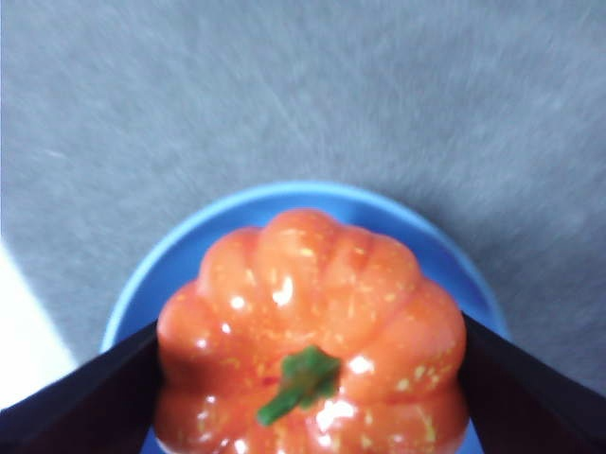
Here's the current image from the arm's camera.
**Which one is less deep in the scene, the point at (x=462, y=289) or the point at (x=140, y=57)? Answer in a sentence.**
The point at (x=462, y=289) is in front.

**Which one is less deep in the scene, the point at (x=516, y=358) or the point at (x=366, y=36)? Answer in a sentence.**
The point at (x=516, y=358) is in front.

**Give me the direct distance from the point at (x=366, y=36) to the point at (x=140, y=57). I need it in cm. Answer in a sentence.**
It comes to 11.3 centimeters.

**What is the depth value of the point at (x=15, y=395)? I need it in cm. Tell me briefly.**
19.8 centimeters from the camera.

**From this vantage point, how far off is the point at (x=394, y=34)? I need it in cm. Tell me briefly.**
20.9 centimeters or so.

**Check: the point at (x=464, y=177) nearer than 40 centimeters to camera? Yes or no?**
yes

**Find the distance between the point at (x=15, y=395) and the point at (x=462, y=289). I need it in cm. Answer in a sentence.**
It's about 20.4 centimeters.

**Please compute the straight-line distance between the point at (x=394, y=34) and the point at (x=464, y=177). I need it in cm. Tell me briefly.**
Best guess: 7.8 centimeters.

